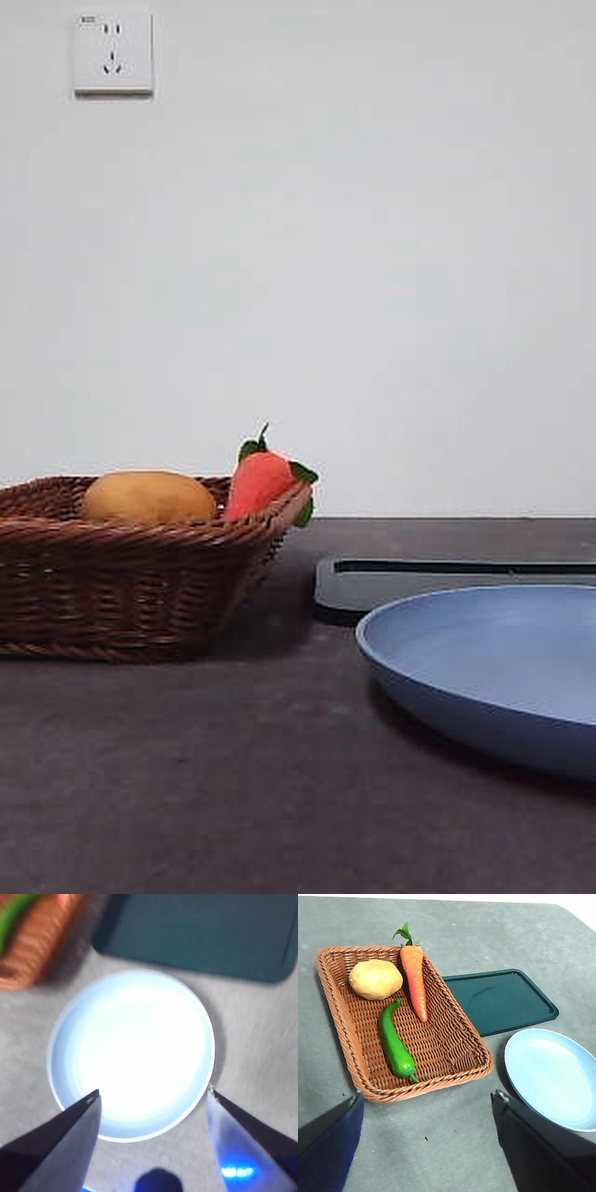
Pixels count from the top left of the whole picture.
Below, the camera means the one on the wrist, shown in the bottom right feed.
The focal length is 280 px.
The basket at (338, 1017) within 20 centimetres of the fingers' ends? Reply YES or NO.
NO
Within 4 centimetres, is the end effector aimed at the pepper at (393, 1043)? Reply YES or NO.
NO
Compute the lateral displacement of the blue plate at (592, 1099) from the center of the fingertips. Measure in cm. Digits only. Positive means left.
-27.1
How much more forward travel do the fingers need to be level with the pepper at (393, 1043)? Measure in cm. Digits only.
25.9
